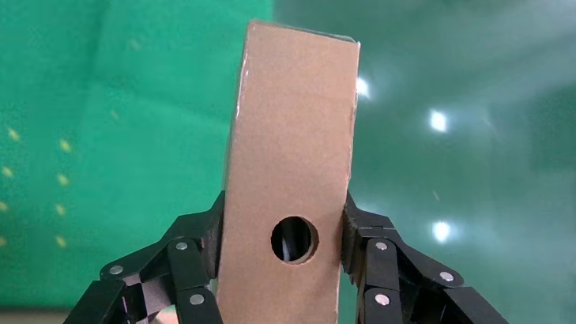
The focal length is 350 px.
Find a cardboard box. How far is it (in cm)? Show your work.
Position in the image: (290, 138)
Edge pixels: (225, 186), (345, 197)
Size in pixels = √((345 − 225)² + (197 − 186)²) = 121 px
Real size ≈ 5.0 cm
Distance = focal length × real size / size in pixels = 350 × 5.0 / 121 = 14.5 cm
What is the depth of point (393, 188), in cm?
85.2
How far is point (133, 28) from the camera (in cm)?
59.4
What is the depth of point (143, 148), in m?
0.578
